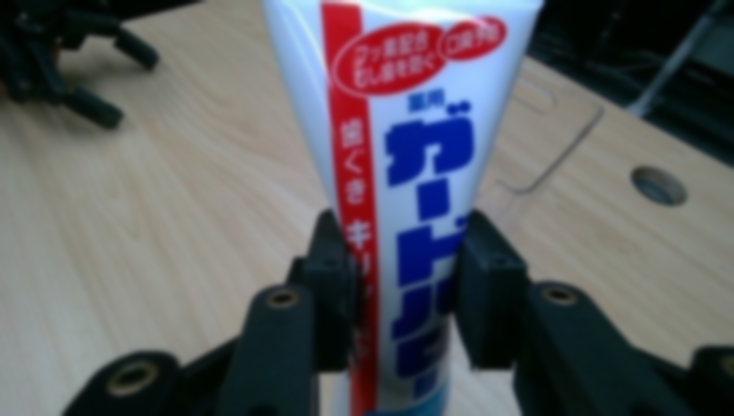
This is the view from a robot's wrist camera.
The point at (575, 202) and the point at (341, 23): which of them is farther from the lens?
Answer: the point at (575, 202)
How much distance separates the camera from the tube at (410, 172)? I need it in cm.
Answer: 7.5 cm
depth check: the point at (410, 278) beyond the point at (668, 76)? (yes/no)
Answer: no
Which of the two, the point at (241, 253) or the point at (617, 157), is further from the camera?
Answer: the point at (617, 157)
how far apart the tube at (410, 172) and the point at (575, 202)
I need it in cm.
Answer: 31.4 cm
